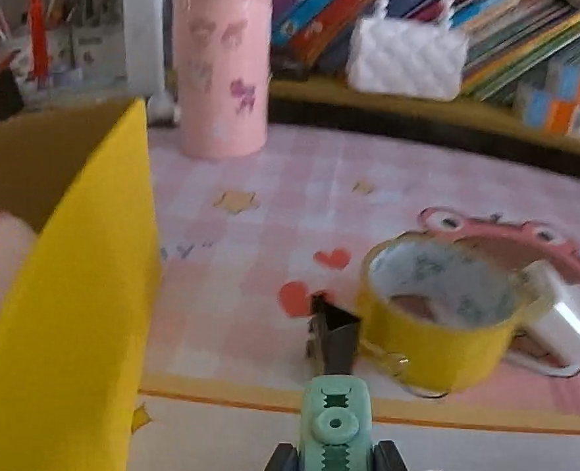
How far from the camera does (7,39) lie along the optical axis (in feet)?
2.230

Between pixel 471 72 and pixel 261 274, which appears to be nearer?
pixel 261 274

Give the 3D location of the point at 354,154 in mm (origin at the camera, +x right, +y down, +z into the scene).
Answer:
(63, -82, 485)

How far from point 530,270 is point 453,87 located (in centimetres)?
32.0

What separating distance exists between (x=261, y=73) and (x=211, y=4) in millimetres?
83

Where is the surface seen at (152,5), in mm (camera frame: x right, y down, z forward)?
(-157, -266, 500)

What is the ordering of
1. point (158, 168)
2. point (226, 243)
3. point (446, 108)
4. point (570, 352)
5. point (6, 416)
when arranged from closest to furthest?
point (6, 416) → point (570, 352) → point (226, 243) → point (158, 168) → point (446, 108)

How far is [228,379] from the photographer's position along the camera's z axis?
24.4 cm

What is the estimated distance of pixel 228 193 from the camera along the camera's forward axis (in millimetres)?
408

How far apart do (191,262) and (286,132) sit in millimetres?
243

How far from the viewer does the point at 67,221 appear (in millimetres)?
155

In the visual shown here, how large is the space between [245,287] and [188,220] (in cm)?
9.2

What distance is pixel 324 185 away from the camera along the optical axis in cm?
42.5

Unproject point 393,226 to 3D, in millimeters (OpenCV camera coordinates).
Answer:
(79, -8, 375)

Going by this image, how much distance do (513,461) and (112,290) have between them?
0.205 meters

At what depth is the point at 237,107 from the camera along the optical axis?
0.437 m

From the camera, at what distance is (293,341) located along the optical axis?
26.9 centimetres

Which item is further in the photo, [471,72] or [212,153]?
[471,72]

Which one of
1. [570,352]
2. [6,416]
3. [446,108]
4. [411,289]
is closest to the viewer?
[6,416]

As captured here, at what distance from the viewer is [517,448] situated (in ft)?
0.688

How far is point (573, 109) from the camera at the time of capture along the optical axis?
0.499 meters

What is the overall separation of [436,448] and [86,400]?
160 mm

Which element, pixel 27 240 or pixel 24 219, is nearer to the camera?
pixel 27 240
